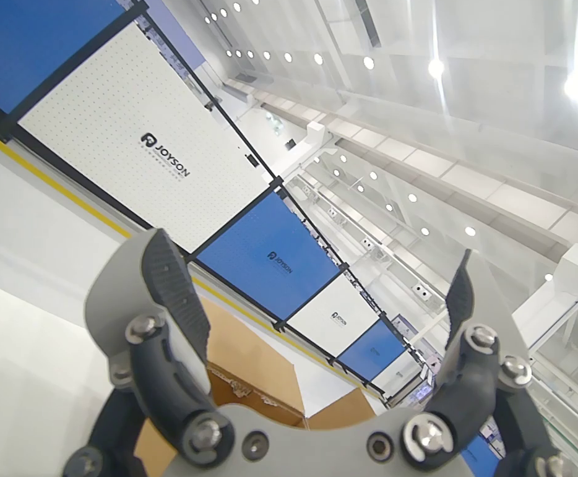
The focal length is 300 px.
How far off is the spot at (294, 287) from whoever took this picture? 335.2 centimetres.
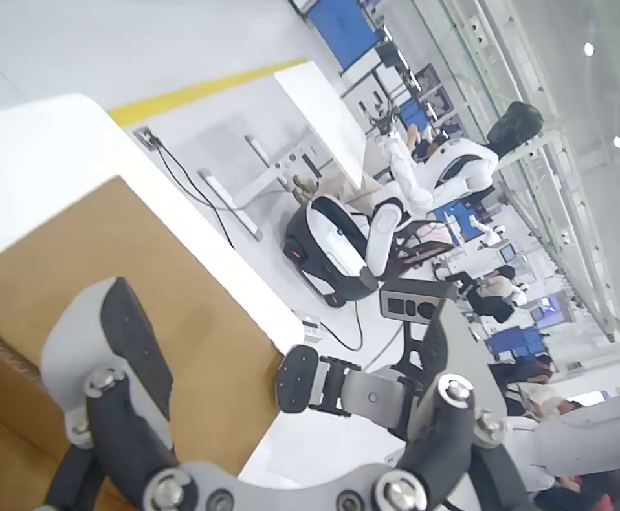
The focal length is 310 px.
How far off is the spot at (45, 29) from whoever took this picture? 128.5 centimetres.
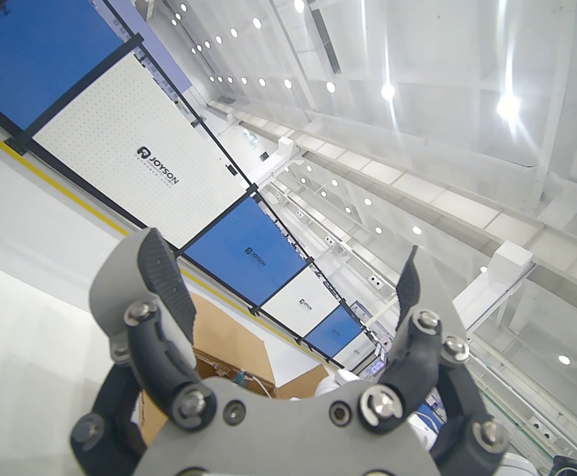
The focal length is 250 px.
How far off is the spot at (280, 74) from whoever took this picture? 637.1 centimetres.
